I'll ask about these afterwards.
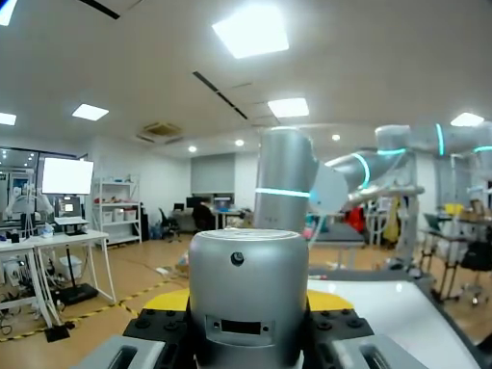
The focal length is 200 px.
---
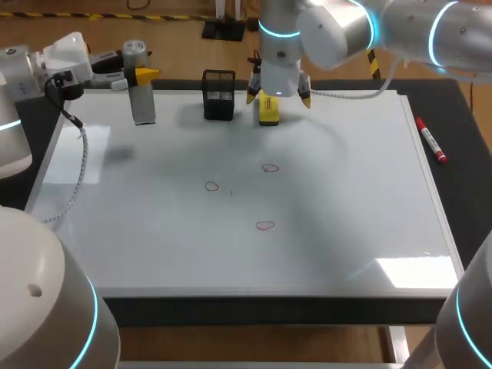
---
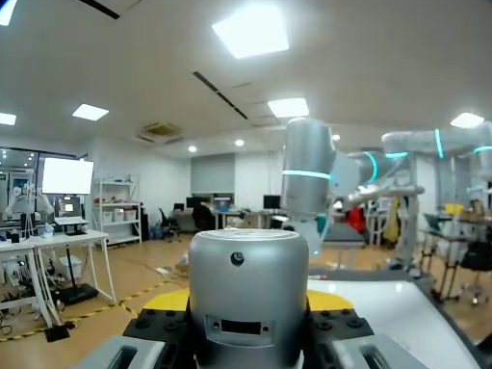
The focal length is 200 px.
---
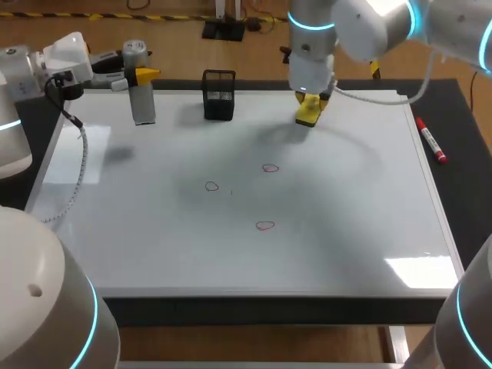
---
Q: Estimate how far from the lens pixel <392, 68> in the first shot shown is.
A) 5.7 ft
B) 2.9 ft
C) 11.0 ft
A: A) 5.7 ft
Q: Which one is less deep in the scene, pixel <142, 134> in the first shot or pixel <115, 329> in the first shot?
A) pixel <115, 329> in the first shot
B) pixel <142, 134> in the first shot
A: A) pixel <115, 329> in the first shot
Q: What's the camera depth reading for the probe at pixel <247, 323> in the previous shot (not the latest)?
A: 0.2 ft
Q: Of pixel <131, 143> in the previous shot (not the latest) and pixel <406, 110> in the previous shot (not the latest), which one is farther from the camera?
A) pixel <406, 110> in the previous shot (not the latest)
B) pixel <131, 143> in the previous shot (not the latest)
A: B) pixel <131, 143> in the previous shot (not the latest)
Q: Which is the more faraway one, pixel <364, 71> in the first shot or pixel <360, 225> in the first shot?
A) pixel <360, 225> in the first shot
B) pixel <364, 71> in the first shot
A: A) pixel <360, 225> in the first shot
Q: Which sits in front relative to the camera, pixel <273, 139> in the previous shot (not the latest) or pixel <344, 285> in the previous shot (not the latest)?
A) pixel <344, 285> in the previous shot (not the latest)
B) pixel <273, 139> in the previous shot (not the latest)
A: A) pixel <344, 285> in the previous shot (not the latest)
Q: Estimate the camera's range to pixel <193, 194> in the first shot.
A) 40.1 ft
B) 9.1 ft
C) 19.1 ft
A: C) 19.1 ft
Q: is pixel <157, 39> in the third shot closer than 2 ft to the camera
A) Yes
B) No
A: B) No
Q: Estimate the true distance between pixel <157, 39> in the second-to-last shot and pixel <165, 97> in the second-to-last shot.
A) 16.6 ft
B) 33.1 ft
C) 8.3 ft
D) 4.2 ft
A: D) 4.2 ft
